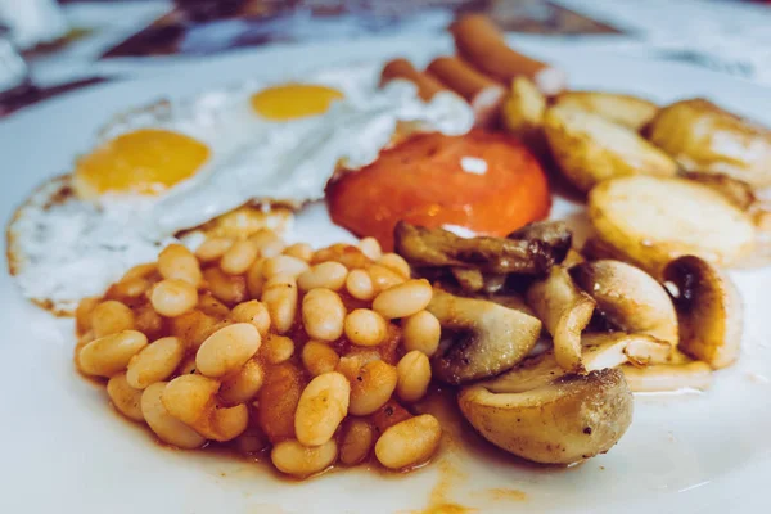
Question: How much distance lies between the pile of baked beans at (x=270, y=351) and the egg yolk at (x=139, y=163), point to point?
Answer: 3.5 inches

Question: What's the distance to the egg yolk at (x=139, y=163) from the camera position?
Answer: 8.2 inches

Question: Can you estimate how long the egg yolk at (x=139, y=163) is?
Answer: 1.5 inches

